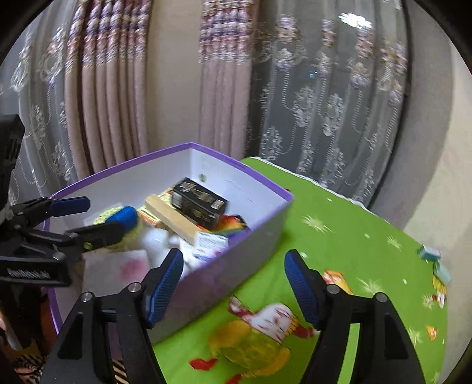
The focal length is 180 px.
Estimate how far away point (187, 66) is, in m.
0.677
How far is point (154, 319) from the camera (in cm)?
6.1
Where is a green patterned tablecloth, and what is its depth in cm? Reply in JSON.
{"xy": [354, 266], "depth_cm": 25.6}
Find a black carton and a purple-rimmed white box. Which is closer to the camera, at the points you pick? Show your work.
Black carton: at (199, 202), depth ≈ 25.8 cm
Purple-rimmed white box: at (235, 164), depth ≈ 29.5 cm
Compare the depths: 25.8 < 29.5
Closer: black carton
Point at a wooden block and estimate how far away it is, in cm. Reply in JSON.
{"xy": [171, 217], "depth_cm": 24.8}
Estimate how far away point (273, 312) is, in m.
0.194
